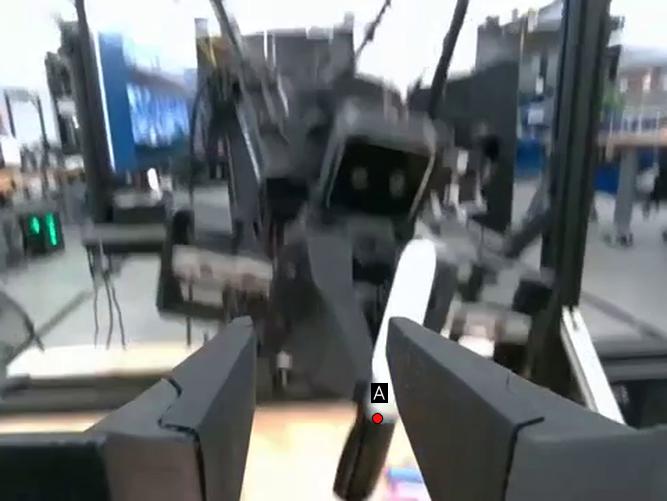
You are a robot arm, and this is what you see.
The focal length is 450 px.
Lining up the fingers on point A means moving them 0.8 inches to the right and 1.4 inches down.
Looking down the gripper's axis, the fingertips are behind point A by 0.5 inches.
